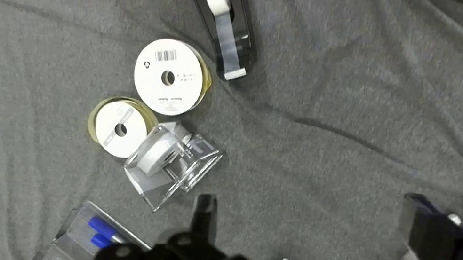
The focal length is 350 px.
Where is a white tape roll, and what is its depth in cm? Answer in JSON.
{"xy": [121, 129], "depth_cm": 52.1}
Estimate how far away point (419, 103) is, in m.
0.437
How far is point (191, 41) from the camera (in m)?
0.474
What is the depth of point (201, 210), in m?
0.137
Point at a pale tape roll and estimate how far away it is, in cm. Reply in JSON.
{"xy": [173, 78], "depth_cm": 49.0}
